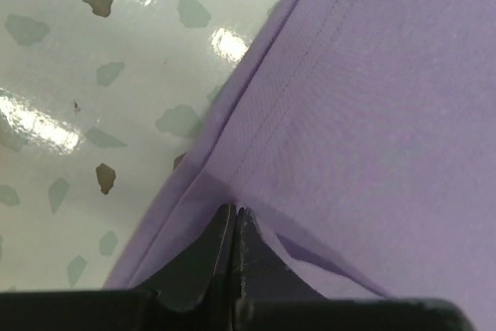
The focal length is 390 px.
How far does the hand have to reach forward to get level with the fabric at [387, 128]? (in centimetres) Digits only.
4
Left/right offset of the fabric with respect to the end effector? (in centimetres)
7 to the right
